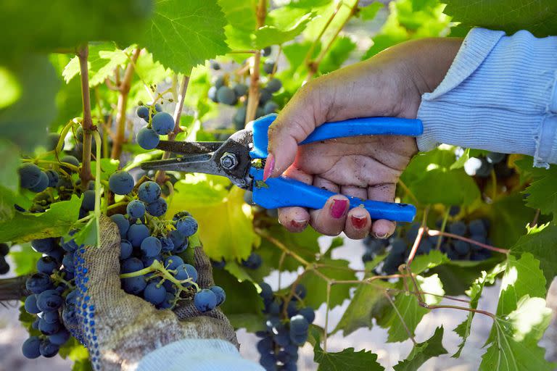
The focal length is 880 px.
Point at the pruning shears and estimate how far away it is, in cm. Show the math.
Position in the image: (281, 188)
Edge pixels: (141, 164), (420, 133)
Size in the image = sqrt((420 - 141)**2 + (164 - 133)**2) = 281 px
Actual size ~ 18.8 cm
Distance = focal length * actual size / size in the image = 880 * 18.8 / 281 = 58.9 cm
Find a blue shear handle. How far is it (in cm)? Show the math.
Position in the image: (319, 198)
Edge pixels: (254, 187), (415, 214)
Size in the image = sqrt((415 - 254)**2 + (214 - 187)**2) = 163 px
Actual size ~ 11.1 cm
Distance = focal length * actual size / size in the image = 880 * 11.1 / 163 = 59.9 cm
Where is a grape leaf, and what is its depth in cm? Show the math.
Position in the image: (474, 303)
Edge pixels: (452, 356), (497, 264)
Size in the image = sqrt((497 - 452)**2 + (356 - 264)**2) = 102 px
Actual size ~ 7.0 cm
Distance = focal length * actual size / size in the image = 880 * 7.0 / 102 = 60.4 cm
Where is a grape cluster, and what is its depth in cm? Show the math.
Position in the image: (157, 248)
Edge pixels: (117, 172), (200, 311)
Size in the image = sqrt((200 - 117)**2 + (311 - 172)**2) = 162 px
Actual size ~ 9.8 cm
Distance = focal length * actual size / size in the image = 880 * 9.8 / 162 = 53.2 cm
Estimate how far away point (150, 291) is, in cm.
52.2
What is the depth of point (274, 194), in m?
0.598
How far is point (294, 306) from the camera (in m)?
0.687
